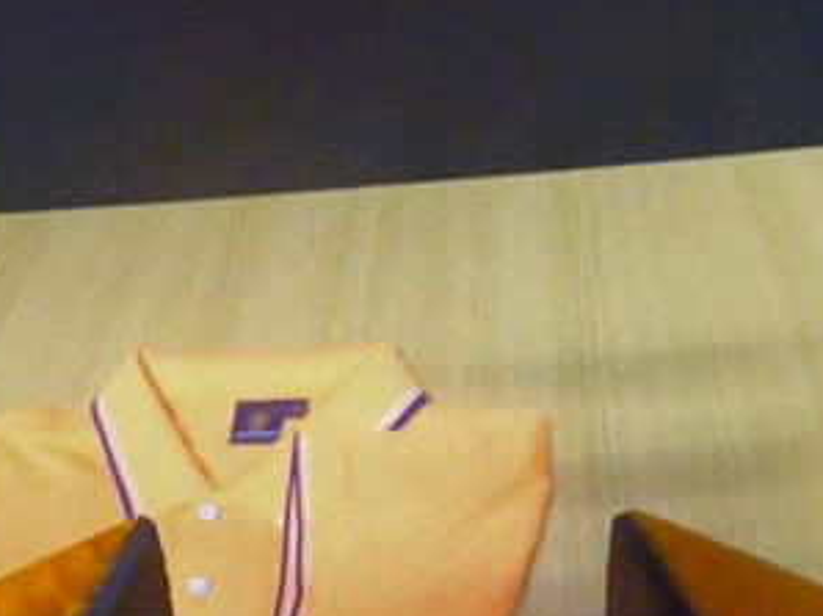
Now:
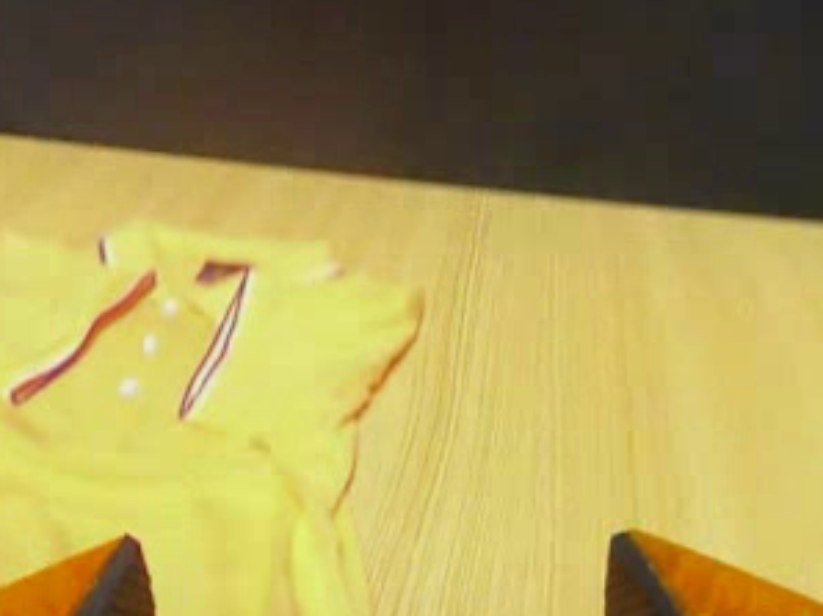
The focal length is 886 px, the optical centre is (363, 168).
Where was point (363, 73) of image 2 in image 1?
[386, 69]
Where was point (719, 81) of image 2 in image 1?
out of view
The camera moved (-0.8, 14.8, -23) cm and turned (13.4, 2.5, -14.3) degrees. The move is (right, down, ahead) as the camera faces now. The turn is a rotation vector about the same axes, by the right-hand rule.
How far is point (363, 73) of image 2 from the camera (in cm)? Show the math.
In image 1: (386, 69)
Lens distortion: too large to triangulate
Depth ≈ 74.2 cm
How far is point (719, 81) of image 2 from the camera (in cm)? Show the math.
In image 1: out of view, so can't triangulate
Depth ≈ 66.8 cm
